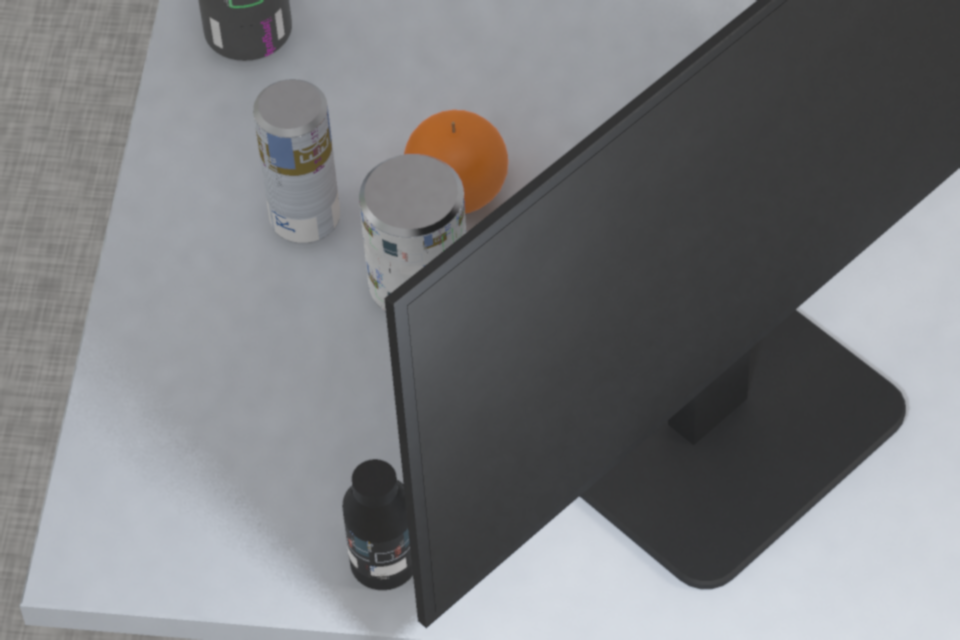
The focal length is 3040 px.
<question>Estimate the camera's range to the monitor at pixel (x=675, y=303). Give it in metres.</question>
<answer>approx. 1.93 meters</answer>
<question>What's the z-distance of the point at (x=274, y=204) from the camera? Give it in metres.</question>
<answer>approx. 2.22 meters</answer>
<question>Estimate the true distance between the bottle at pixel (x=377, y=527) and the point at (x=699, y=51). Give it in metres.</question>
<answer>approx. 0.44 meters</answer>
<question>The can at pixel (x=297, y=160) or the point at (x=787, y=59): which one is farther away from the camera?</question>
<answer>the can at pixel (x=297, y=160)</answer>
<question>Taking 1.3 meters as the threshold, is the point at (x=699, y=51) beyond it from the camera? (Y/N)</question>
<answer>Y</answer>
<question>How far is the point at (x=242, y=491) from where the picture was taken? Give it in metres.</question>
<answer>approx. 2.13 meters</answer>
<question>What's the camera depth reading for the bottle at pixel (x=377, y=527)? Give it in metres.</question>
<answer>approx. 2.02 meters</answer>
